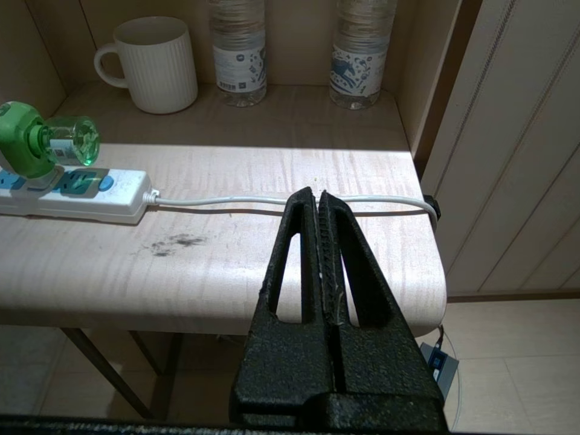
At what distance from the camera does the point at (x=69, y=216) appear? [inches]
Approx. 16.3 in.
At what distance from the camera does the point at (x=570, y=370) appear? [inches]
Approx. 44.1 in.
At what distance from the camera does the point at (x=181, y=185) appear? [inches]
Approx. 17.7 in.
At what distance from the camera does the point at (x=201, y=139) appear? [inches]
Approx. 20.0 in.
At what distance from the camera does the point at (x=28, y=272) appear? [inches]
Approx. 14.9 in.
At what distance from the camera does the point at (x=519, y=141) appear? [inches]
Approx. 27.7 in.
